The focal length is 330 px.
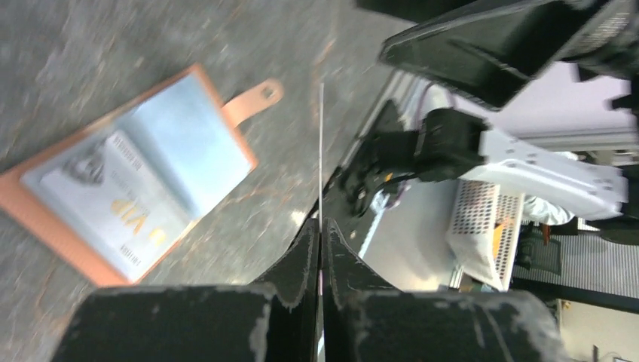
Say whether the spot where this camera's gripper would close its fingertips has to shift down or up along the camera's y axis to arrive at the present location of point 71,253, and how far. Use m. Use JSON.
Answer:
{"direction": "down", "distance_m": 0.026}

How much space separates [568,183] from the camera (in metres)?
0.40

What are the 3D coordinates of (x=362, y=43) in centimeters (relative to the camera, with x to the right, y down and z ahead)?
(5.4, -20.2, 47.2)

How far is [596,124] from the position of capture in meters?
0.62

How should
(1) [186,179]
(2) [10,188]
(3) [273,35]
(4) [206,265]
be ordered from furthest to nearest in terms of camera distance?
(3) [273,35] > (4) [206,265] > (1) [186,179] > (2) [10,188]

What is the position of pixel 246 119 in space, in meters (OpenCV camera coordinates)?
(-0.075, -0.060, 0.313)

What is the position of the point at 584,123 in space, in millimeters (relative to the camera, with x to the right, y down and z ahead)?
(503, -114, 625)

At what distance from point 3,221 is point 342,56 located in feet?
1.23

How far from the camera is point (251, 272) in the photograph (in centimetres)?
32.1

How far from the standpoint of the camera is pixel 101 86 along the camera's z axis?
8.53 inches

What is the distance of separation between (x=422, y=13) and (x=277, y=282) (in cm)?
20.9

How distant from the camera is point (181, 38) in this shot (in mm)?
259

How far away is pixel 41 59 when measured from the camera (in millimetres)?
193

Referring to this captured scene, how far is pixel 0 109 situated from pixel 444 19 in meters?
0.24

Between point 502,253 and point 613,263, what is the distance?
444.8 cm

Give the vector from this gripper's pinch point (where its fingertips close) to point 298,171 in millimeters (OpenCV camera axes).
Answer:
(-28, -31, 221)

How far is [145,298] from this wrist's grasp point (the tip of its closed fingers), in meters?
0.12

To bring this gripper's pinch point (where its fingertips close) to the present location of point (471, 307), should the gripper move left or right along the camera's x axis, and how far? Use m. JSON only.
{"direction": "right", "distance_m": 0.017}

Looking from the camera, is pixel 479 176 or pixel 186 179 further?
pixel 479 176

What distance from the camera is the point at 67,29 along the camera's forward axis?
0.20 metres

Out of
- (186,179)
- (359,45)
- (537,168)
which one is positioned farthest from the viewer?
(359,45)

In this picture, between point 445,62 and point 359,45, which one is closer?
point 445,62

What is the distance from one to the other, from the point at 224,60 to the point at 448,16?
0.666ft

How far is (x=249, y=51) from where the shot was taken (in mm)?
312

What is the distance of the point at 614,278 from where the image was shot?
393.4cm

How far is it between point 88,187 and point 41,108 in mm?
53

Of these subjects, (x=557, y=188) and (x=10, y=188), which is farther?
(x=557, y=188)
